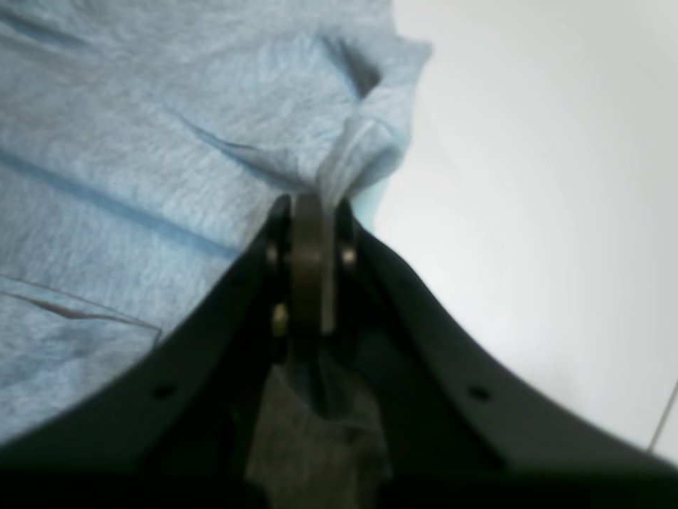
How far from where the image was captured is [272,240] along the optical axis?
0.315ft

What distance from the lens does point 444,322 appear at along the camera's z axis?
7.4cm

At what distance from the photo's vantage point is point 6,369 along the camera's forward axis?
0.151 meters

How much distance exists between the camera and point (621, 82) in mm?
161

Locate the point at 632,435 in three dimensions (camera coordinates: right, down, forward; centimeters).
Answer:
(10.2, 6.3, 13.9)

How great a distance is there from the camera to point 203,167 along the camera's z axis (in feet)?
0.507

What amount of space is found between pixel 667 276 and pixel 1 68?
0.305 m

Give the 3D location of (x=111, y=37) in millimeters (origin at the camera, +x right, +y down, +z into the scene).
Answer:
(-106, -101, 175)

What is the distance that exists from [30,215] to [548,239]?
226 millimetres

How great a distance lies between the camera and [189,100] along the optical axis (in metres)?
0.164

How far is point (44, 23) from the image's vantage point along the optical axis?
17.6 centimetres

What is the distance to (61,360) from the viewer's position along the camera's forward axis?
14.6cm

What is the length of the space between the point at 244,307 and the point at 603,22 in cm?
19.0

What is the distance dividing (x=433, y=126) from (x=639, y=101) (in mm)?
81

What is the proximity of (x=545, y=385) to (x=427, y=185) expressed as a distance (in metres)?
0.087

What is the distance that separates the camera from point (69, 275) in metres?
0.163

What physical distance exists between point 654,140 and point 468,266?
88 mm

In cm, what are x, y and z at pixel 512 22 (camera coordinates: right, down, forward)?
(7.4, -10.0, 16.9)
